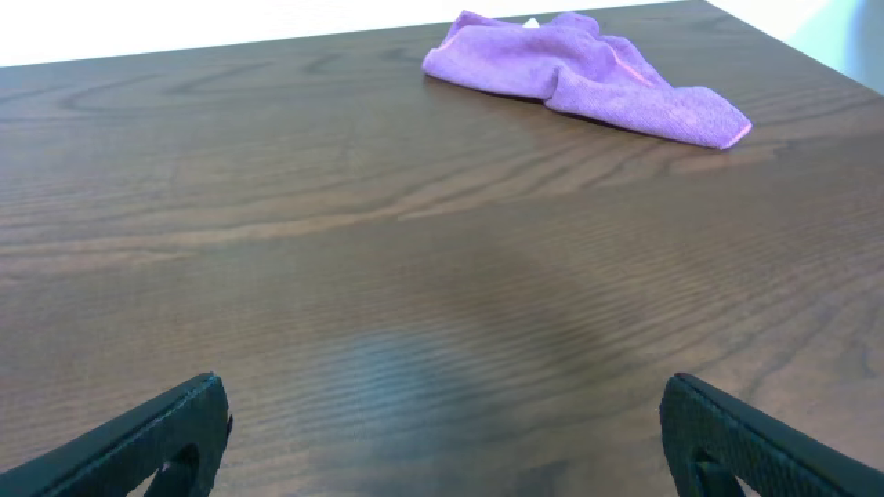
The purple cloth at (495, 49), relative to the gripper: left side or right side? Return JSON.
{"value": "right"}

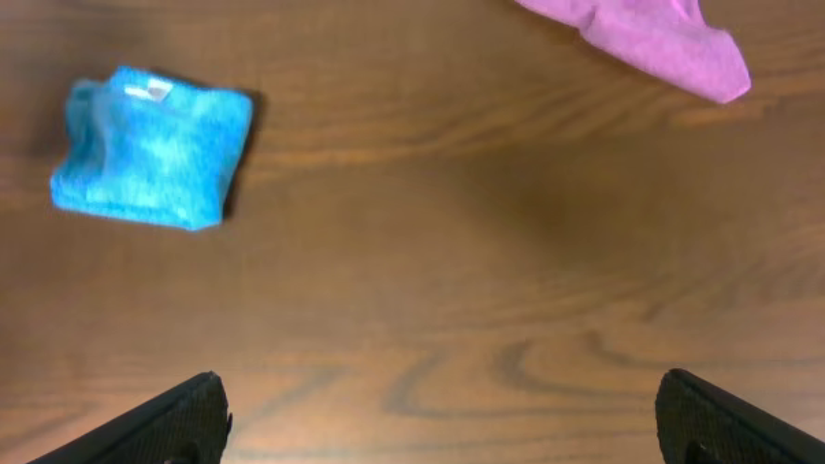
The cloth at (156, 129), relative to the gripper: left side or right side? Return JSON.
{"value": "left"}

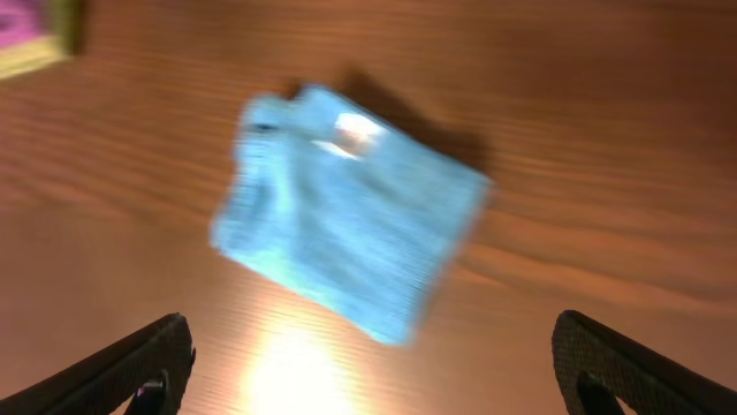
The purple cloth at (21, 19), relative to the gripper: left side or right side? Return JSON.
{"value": "left"}

